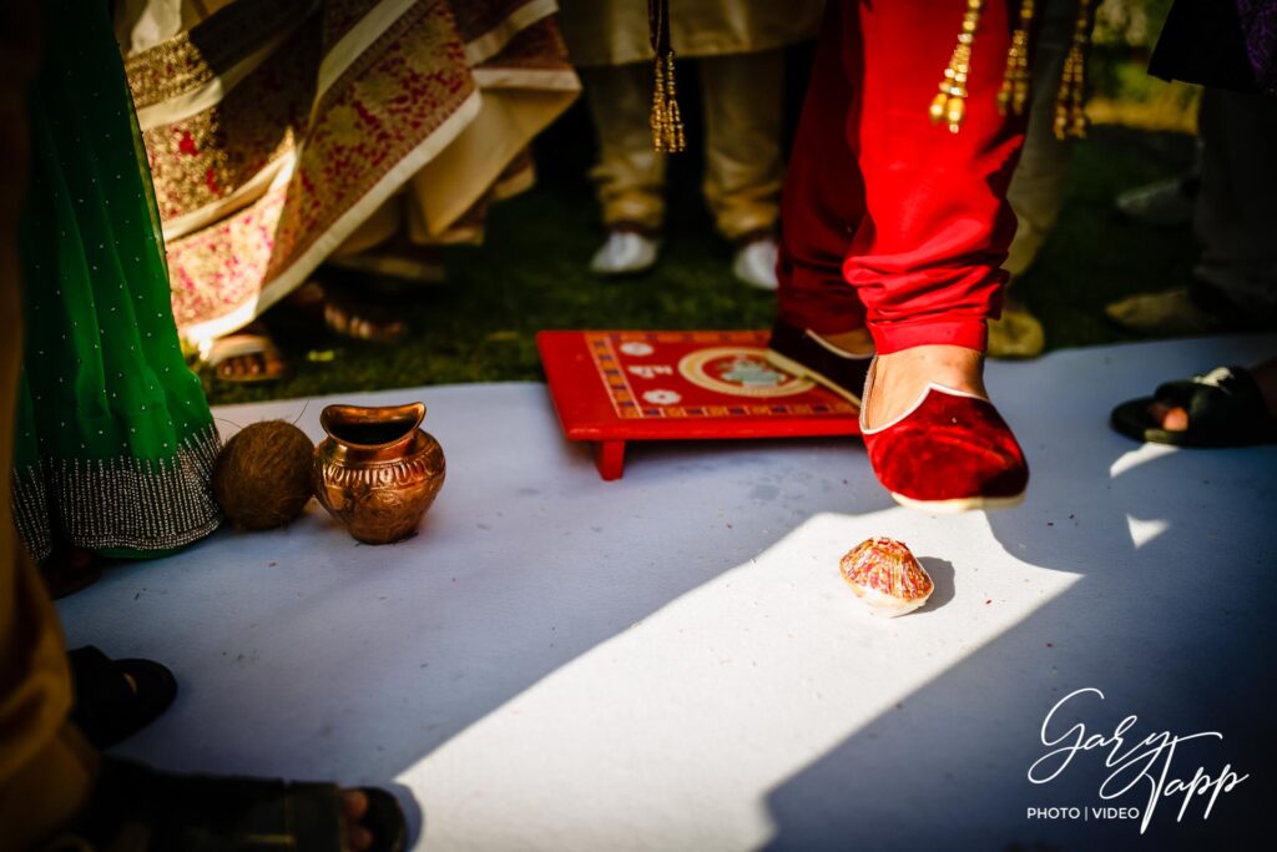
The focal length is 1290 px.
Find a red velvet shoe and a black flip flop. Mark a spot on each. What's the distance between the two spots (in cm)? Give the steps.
Red velvet shoe: at (948, 454), depth ≈ 117.1 cm
Black flip flop: at (116, 695), depth ≈ 102.9 cm
Offset across the image ≈ 72.4 cm
Depth offset = 117.1 - 102.9 = 14.2 cm
Total distance = sqrt(offset across the image^2 + depth offset^2) = sqrt(72.4^2 + 14.2^2) = 73.8 cm
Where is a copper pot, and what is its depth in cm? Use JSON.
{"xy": [377, 469], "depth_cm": 122.9}
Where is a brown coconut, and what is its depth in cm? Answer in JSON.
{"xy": [263, 475], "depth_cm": 126.5}
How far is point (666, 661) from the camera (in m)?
1.131
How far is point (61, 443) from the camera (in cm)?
120.5
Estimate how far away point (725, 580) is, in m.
1.241
